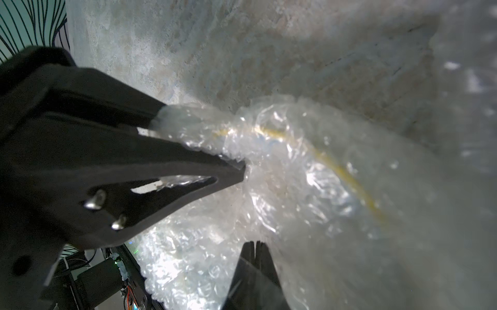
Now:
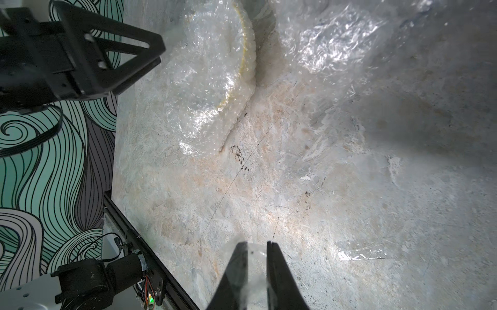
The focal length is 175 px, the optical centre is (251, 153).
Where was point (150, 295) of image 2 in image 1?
[134, 304]
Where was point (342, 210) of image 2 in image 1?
out of view
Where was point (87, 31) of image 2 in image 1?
moved
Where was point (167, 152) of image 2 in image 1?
hidden
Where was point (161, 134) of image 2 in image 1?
hidden
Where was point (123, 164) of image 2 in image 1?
hidden
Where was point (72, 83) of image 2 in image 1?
moved
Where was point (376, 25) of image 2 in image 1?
out of view
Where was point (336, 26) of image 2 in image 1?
out of view
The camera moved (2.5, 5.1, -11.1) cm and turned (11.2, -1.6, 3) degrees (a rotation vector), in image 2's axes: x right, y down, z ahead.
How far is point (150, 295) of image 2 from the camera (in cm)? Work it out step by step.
In image 1: (134, 304)
Lens distortion: small, but non-square pixels can throw off triangulation
Estimated depth: about 40.3 cm
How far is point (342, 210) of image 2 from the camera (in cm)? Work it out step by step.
In image 1: out of view, so can't triangulate
Estimated depth: about 17.9 cm
